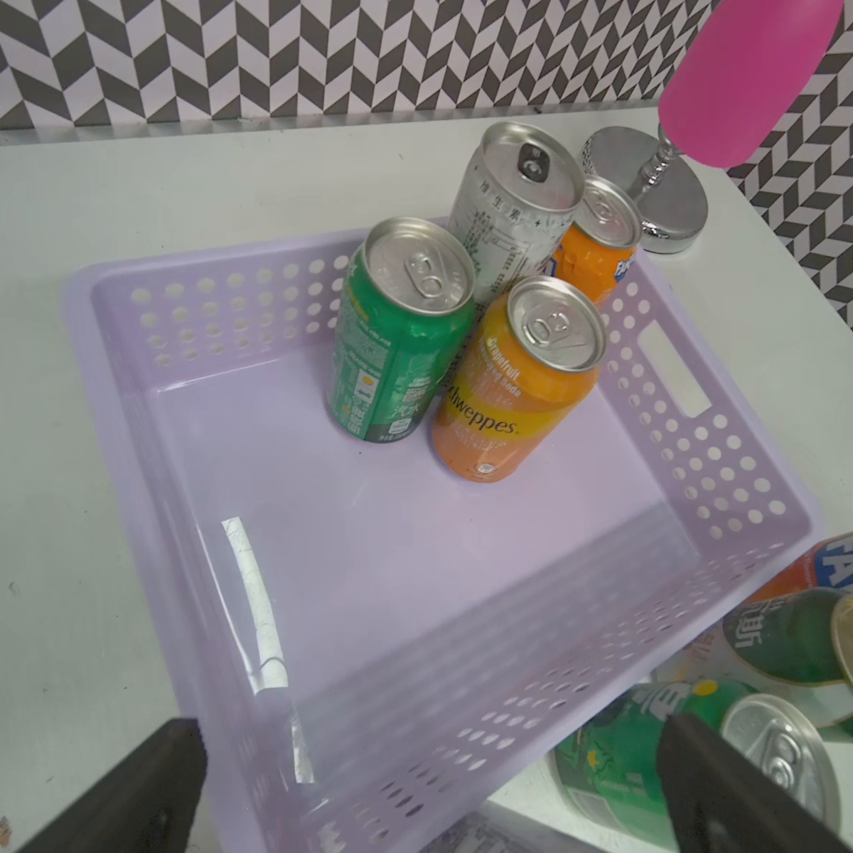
In the photo, the outer green can at (616,753) is found to the right of the gripper.
The forward distance from the fingertips along the tool axis to the basket at (424,590) is sixteen centimetres.
The approach depth from the fingertips to the outer green can at (616,753) is about eight centimetres.
